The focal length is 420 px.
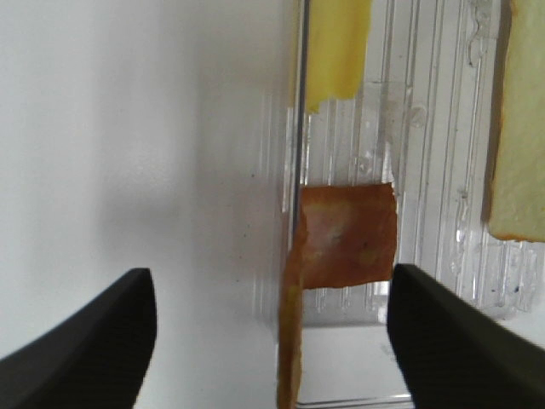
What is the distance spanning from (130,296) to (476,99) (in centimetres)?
16.4

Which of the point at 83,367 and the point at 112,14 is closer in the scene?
the point at 83,367

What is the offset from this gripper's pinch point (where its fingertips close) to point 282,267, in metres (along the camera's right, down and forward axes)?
(0.005, 0.003, 0.058)

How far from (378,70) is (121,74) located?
0.338 feet

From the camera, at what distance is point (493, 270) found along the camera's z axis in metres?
0.199

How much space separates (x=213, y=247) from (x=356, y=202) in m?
0.062

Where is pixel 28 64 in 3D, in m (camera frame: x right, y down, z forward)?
(-0.087, -0.044, 0.152)

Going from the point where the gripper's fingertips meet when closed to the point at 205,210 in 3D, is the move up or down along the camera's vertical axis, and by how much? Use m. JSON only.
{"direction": "up", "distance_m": 0.022}

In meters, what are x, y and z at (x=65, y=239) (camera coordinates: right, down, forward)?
(-0.078, 0.021, 0.161)

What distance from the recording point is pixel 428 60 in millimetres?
181

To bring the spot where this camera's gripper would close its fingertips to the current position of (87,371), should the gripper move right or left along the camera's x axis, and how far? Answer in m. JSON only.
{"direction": "left", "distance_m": 0.034}

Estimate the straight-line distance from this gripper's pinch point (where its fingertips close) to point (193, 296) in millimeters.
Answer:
63

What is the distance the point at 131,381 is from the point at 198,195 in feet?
0.262

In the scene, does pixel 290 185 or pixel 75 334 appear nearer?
pixel 75 334

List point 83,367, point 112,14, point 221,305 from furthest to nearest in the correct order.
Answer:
1. point 221,305
2. point 112,14
3. point 83,367

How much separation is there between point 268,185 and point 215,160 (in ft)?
0.080

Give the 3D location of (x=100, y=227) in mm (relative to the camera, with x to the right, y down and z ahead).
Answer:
(-66, 16, 163)

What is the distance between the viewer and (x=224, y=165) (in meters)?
0.170

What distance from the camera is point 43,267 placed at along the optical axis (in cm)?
16.1

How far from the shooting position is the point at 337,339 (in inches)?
7.39

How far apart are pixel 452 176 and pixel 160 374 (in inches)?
5.96

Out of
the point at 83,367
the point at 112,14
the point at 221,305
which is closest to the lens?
the point at 83,367

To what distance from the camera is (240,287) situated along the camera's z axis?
17.7 centimetres

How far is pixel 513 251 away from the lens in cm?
20.0

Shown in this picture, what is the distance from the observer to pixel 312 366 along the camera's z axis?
0.187m

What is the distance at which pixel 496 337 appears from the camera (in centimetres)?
8.1

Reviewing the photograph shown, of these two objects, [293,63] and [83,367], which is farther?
[293,63]
